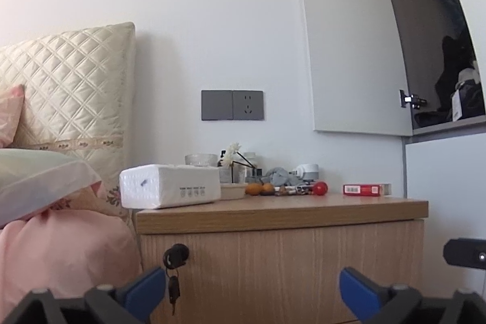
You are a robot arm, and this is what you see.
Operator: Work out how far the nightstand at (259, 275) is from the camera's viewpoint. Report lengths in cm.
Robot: 36.8 centimeters
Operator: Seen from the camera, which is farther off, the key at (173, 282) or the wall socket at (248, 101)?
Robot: The wall socket
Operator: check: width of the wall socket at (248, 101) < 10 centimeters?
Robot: Yes
